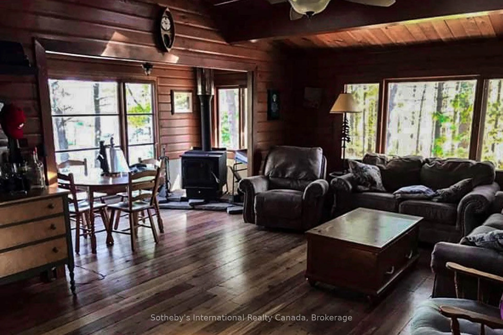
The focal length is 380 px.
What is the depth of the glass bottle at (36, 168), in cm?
326.8
